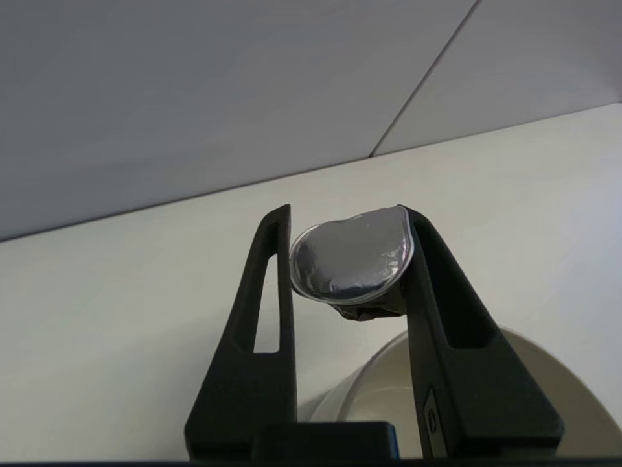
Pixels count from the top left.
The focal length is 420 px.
[request] Measure the straight-line distance from point (425, 83) to point (613, 144). (Unit: cm) Reply in plain English.
[reply] Somewhere around 29.7 cm.
[request] Tell me the distance from the viewpoint to point (613, 144). (Unit: cm) Reply in plain English.
[reply] About 39.9 cm from the camera.
[request] From the camera, how far is point (570, 58)? (Unit: cm) Reply in plain English.
[reply] The depth is 28.1 cm.
